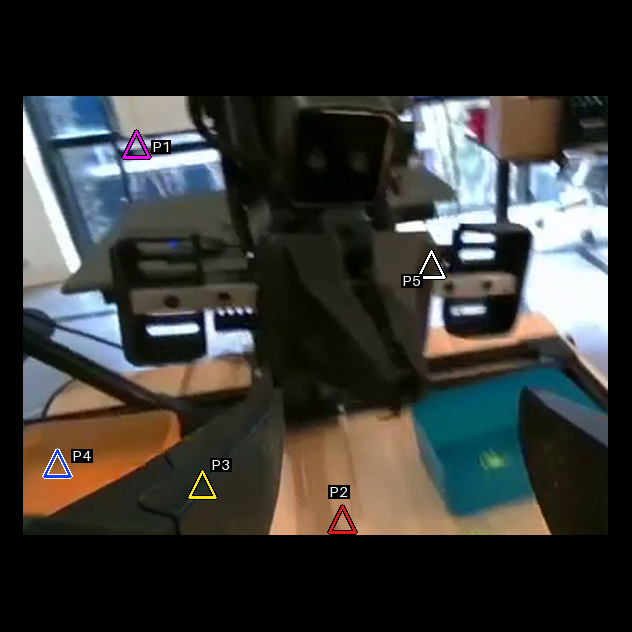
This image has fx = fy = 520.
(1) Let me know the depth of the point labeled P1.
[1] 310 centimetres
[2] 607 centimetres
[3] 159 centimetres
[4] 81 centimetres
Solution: [1] 310 centimetres
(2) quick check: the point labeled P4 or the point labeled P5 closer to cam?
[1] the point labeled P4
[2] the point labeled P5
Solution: [2] the point labeled P5
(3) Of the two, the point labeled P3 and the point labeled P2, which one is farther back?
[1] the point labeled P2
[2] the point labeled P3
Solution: [1] the point labeled P2
